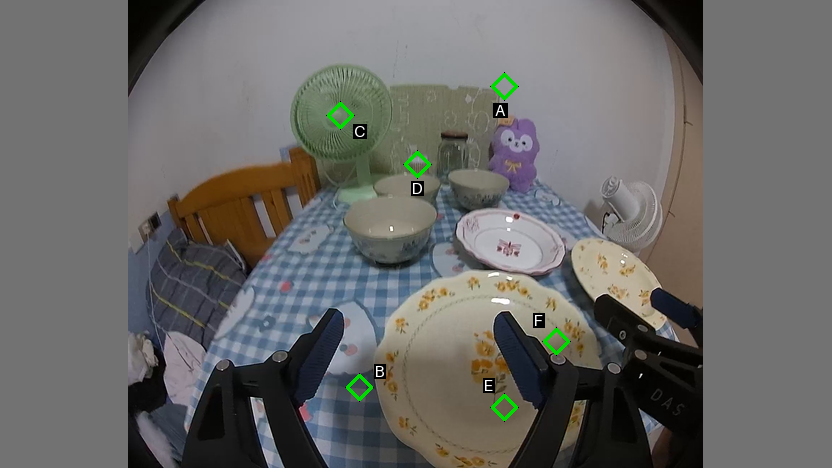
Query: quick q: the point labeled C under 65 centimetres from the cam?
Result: yes
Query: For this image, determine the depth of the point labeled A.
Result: 47.5 centimetres
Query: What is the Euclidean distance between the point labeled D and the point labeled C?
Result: 25.8 centimetres
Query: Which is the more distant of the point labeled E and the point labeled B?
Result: the point labeled B
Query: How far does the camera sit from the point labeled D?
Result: 55.2 centimetres
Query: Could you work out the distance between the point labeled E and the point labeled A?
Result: 72.2 centimetres
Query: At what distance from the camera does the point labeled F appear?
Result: 18.8 centimetres
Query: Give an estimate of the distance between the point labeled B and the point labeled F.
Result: 20.7 centimetres
